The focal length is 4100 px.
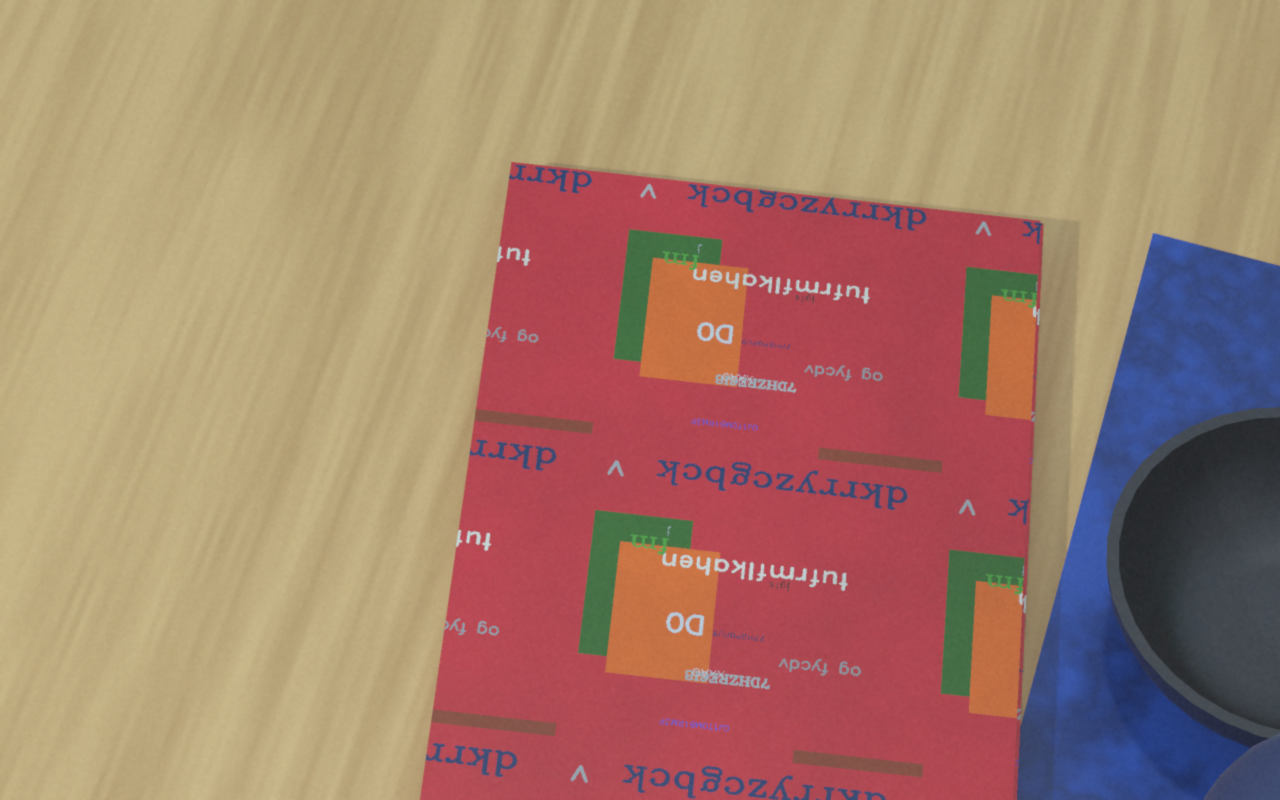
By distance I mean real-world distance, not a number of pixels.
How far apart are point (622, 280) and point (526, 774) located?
5.84 inches

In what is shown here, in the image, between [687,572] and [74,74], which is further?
[74,74]

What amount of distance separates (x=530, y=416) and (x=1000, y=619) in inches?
5.06

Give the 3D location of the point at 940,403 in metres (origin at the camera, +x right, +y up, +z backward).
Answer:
(0.076, -0.001, -1.039)

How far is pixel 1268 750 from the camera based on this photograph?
93.3 cm

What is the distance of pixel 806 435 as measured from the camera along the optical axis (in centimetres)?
103.1

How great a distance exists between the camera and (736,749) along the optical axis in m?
0.977

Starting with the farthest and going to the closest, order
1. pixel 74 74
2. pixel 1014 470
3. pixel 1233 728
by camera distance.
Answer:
1. pixel 74 74
2. pixel 1014 470
3. pixel 1233 728

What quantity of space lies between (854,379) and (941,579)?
0.205 feet

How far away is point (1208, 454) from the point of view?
1.016 metres

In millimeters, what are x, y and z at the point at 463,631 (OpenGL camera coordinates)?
(-43, -56, -991)

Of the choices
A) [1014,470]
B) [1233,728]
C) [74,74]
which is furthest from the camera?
[74,74]

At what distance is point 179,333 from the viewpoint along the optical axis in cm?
104.9

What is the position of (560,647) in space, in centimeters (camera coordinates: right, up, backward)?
(-1.9, -6.0, -99.1)

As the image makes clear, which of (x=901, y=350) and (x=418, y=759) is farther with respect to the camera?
(x=901, y=350)

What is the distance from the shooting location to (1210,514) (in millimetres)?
1022

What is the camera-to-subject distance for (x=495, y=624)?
0.993m

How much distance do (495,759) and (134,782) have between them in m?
0.086

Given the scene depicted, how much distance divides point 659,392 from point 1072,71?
16.5 centimetres

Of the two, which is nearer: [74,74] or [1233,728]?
[1233,728]

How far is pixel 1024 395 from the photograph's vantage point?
1.042 m

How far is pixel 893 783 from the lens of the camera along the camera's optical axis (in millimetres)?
974

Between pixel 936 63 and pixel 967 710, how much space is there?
210 millimetres
